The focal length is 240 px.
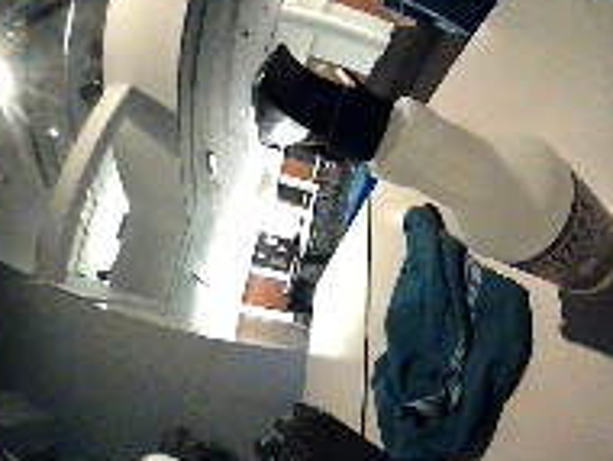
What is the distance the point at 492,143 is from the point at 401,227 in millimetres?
467

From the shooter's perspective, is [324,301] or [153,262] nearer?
[324,301]

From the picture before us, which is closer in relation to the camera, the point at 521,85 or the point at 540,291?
the point at 540,291

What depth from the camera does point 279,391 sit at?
1950 mm

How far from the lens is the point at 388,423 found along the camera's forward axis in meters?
0.290

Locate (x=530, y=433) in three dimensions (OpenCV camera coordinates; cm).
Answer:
(19.5, 17.7, 10.7)

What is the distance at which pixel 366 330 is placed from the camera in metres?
0.574

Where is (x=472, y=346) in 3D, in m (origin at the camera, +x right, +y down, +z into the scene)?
(0.181, 0.125, 0.208)

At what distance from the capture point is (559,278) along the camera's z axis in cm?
10.7

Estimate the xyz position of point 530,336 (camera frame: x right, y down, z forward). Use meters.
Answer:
(0.212, 0.095, 0.155)

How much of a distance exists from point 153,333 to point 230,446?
1260 mm

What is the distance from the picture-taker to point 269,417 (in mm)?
1851

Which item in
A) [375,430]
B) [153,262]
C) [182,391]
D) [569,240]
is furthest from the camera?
[153,262]

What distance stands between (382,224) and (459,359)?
1.632 ft

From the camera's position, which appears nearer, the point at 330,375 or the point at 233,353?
the point at 330,375

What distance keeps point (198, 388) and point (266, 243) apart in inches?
173.89

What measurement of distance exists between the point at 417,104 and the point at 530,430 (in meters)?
0.276

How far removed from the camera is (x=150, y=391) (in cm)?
179.1

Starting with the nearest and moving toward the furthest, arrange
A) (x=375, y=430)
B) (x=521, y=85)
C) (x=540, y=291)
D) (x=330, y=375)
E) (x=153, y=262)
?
(x=540, y=291)
(x=521, y=85)
(x=375, y=430)
(x=330, y=375)
(x=153, y=262)

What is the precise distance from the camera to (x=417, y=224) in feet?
1.317

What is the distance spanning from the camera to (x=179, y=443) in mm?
1643

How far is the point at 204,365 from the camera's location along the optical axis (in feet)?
6.411

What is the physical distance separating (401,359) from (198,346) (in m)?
2.216
